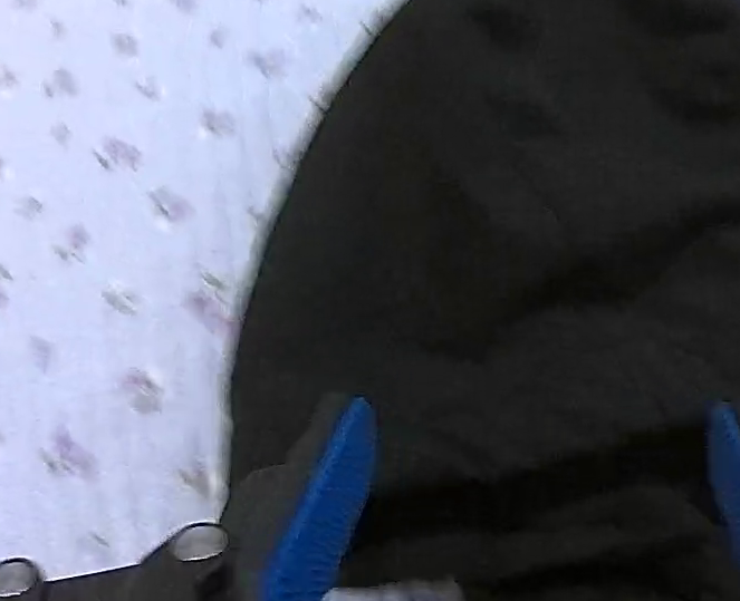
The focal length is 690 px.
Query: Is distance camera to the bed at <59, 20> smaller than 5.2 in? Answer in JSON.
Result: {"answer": false}
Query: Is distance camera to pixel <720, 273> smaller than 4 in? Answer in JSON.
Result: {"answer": false}
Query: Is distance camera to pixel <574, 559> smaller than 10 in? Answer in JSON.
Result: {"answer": true}
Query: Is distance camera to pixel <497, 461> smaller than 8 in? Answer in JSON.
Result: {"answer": true}
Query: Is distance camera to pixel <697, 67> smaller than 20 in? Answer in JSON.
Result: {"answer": true}
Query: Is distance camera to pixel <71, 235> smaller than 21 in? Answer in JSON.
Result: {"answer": true}
